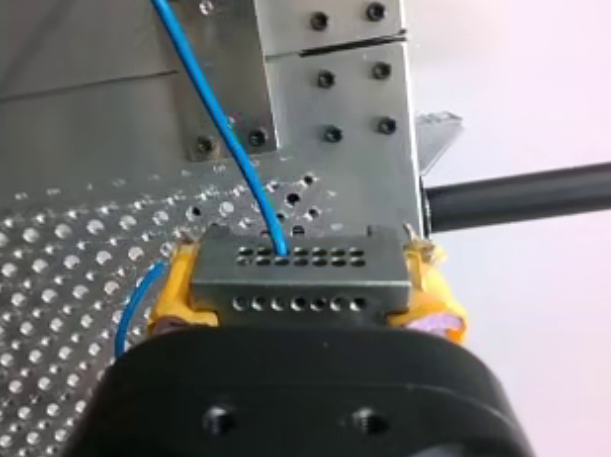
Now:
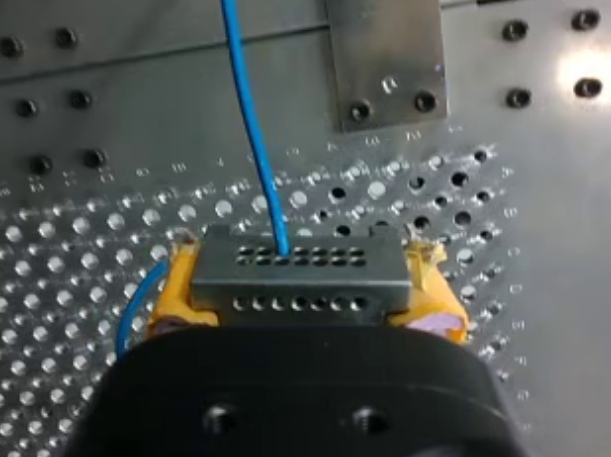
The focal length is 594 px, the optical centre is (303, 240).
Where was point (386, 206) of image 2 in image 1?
[235, 222]
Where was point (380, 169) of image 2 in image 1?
[228, 191]
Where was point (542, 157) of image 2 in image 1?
[356, 181]
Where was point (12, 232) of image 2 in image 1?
out of view
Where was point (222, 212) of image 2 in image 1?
[95, 229]
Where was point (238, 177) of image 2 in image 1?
[106, 199]
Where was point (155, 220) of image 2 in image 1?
[35, 237]
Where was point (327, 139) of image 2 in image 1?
[181, 167]
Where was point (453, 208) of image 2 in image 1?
[290, 223]
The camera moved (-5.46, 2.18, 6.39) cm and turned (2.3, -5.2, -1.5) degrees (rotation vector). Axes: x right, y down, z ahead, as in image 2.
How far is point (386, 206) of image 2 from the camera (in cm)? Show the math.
Same point in image 1: (235, 222)
Lens distortion: small
Corrected for the turn = (235, 222) rotated by (-2.3, 5.2, 1.5) degrees = (289, 245)
Shift in x = 289 - 386 = -97 px
Pixels from centre = 289 - 303 = -14 px
Depth = (focal length × move right - pixels from centre × move ahead) / shift = (594 × (-5.46) - (-14) × 6.39) / (-97) = (-3243.24 - (-89.46)) / (-97) = -3153.78 / (-97) = 32.5 cm
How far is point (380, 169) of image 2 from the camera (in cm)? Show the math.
Same point in image 1: (228, 191)
Lens distortion: small
Corrected for the turn = (228, 191) rotated by (-2.3, 5.2, 1.5) degrees = (283, 214)
Shift in x = 283 - 380 = -97 px
Pixels from centre = 283 - 303 = -20 px
Depth = (focal length × move right - pixels from centre × move ahead) / shift = (594 × (-5.46) - (-20) × 6.39) / (-97) = (-3243.24 - (-127.8)) / (-97) = -3115.44 / (-97) = 32.1 cm
